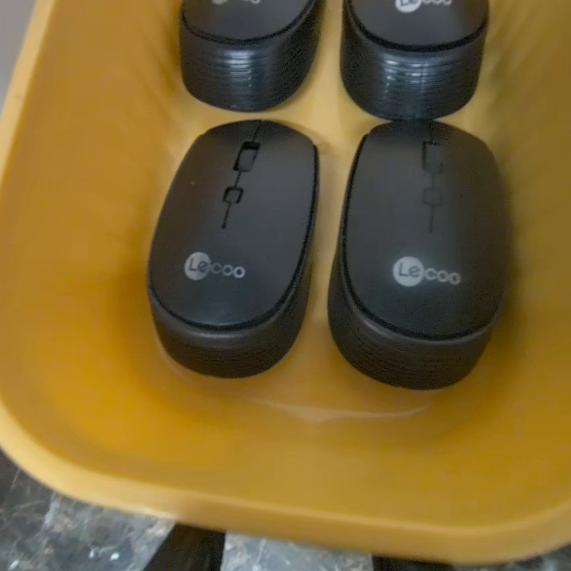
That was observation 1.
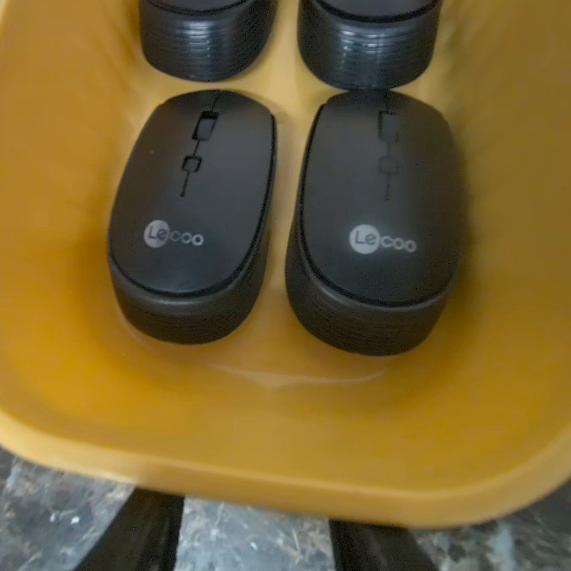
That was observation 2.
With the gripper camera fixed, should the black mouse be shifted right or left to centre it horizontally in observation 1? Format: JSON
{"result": "left"}

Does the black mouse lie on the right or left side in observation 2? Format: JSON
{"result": "right"}

